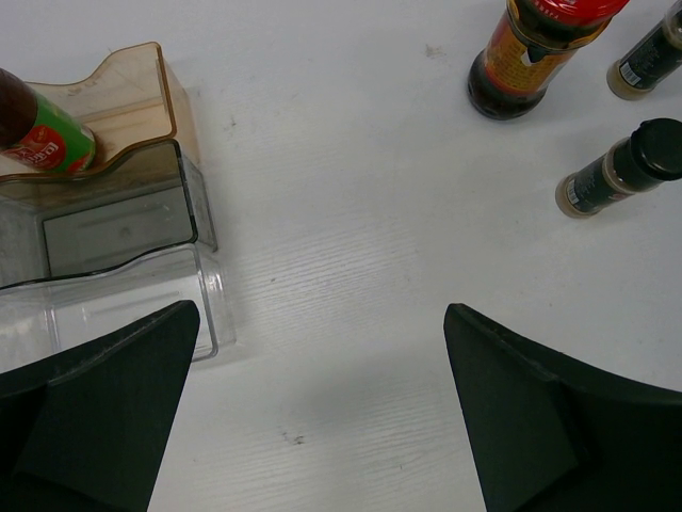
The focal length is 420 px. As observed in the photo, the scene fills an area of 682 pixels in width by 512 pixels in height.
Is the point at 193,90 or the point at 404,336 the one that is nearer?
the point at 404,336

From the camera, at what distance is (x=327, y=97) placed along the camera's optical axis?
371 mm

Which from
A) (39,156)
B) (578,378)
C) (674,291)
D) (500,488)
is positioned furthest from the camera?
(674,291)

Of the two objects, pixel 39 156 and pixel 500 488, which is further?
pixel 39 156

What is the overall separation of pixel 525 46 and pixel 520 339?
248mm

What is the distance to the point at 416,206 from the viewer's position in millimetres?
355

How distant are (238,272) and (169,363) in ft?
0.75

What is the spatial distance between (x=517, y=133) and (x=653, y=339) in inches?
8.01

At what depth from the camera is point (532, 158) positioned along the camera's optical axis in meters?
0.36

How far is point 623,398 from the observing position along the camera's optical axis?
64 mm

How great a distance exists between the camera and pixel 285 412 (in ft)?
1.09

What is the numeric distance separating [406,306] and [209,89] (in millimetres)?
261

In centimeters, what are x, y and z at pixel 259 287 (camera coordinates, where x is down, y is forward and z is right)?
(2.1, 34.7, -6.4)

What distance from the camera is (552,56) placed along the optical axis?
27.4cm

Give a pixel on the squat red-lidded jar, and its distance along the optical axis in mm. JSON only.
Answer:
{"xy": [530, 59], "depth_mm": 282}

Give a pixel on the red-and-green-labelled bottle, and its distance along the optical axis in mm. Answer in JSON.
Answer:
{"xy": [41, 134], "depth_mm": 290}

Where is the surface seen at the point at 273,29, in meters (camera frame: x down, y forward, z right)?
(-0.216, 0.382, -0.058)

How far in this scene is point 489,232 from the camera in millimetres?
350

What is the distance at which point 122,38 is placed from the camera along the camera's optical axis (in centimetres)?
38.3

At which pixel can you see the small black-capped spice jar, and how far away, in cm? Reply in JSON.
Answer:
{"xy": [616, 173], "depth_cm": 27.7}
